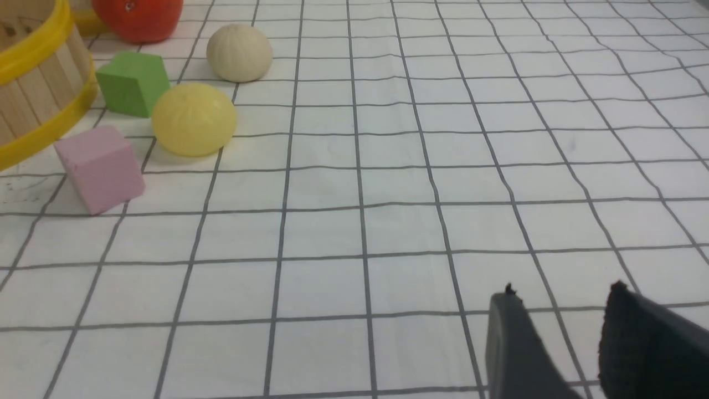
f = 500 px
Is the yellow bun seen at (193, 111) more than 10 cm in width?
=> Nope.
